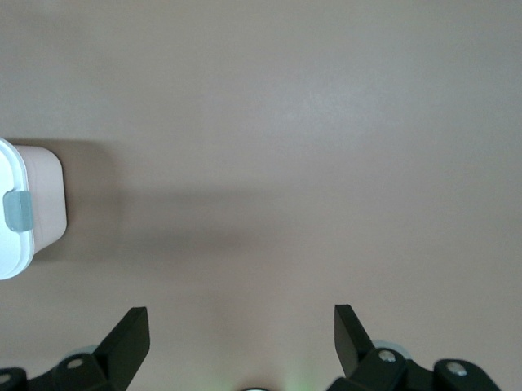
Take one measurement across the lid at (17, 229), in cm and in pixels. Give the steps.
True size ≈ 20.5 cm
Edges: (17, 151), (17, 274)
Size in pixels = 274 − 151 = 123 px
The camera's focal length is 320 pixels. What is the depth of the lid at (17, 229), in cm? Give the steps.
Distance = focal length × true size / size in pixels = 320 × 20.5 / 123 = 53.3 cm
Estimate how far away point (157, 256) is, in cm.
66.3
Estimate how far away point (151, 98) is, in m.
0.607
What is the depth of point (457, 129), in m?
0.597
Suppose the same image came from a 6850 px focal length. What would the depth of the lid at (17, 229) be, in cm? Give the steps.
Distance = focal length × true size / size in pixels = 6850 × 20.5 / 123 = 1141.7 cm
